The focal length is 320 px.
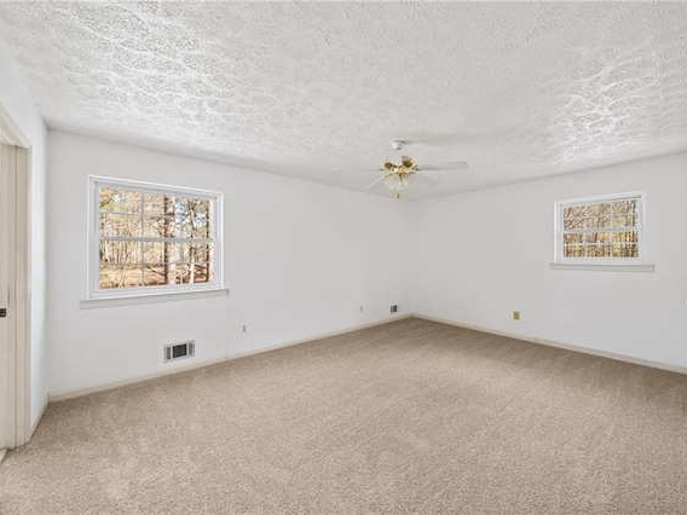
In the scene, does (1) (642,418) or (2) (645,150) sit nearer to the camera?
(1) (642,418)

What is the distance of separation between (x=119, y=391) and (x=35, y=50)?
277 cm

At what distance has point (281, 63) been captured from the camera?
184 centimetres

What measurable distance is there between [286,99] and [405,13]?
3.56ft

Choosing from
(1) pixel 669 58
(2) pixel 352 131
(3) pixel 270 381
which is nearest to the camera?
(1) pixel 669 58

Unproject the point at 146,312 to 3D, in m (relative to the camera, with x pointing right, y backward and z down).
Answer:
(-2.04, -3.42, 0.57)

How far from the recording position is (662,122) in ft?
8.48

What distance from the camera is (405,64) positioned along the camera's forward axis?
5.97 ft

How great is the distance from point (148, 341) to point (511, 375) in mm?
3842

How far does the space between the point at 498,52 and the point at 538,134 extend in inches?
58.1

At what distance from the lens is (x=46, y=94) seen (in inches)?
89.6

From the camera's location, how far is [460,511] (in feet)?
5.39

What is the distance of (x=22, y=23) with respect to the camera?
1555mm

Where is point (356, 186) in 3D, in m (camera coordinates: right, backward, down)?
(0.21, -5.17, -1.13)

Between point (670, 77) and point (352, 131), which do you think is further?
point (352, 131)

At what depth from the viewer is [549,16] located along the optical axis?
142 centimetres

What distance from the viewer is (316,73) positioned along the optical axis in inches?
75.9

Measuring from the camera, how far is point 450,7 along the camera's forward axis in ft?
4.56

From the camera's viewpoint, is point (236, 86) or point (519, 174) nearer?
point (236, 86)

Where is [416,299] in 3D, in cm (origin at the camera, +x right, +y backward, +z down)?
(145, -637, 82)

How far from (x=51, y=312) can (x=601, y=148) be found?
17.8 feet

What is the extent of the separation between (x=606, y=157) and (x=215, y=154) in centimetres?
430

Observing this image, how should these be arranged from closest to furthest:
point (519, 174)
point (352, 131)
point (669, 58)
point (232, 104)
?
point (669, 58) → point (232, 104) → point (352, 131) → point (519, 174)
